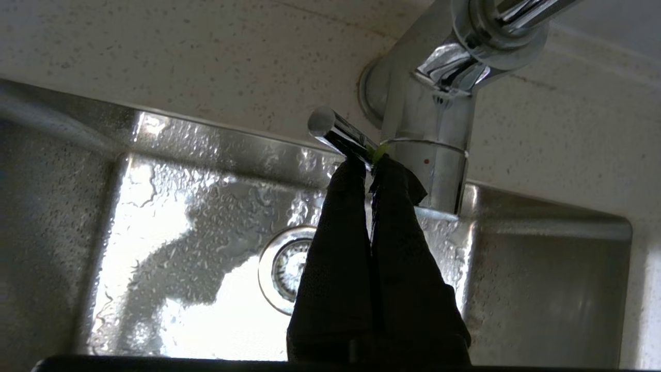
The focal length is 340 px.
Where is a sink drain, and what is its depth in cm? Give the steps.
Pixel: (285, 251)
Opposite edges: (270, 304), (292, 228)
Apparent size = sqrt((292 - 270)^2 + (304 - 228)^2) = 79 px
Actual size ≈ 9.6 cm
Depth = focal length * actual size / apparent size = 340 * 9.6 / 79 = 41.3 cm
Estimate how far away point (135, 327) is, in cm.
38.4
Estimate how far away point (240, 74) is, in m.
0.217
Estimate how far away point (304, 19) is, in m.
0.222
